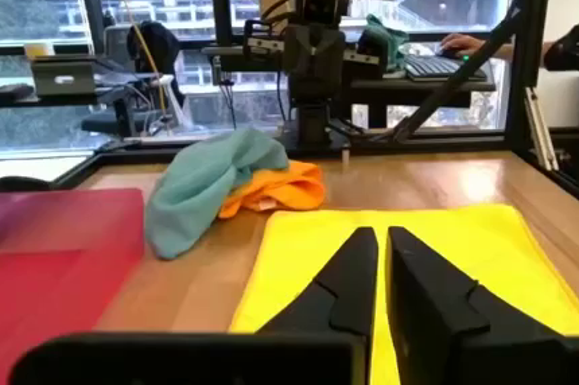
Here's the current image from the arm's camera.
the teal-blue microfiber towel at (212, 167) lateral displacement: left 16.8 cm
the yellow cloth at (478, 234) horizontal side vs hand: right
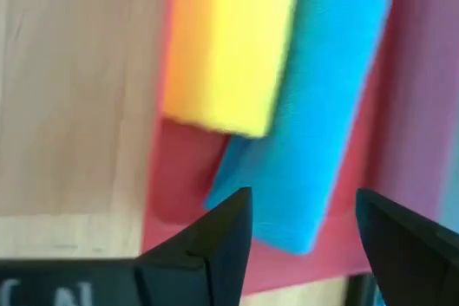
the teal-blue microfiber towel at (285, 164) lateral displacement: left 0.3 cm
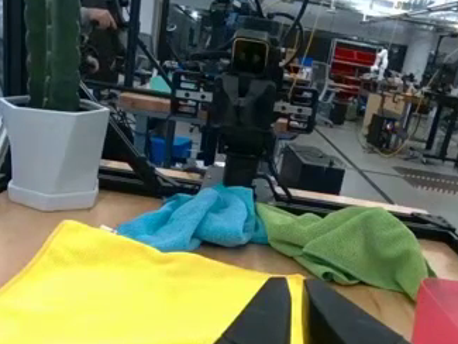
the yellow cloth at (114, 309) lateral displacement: left 13.4 cm
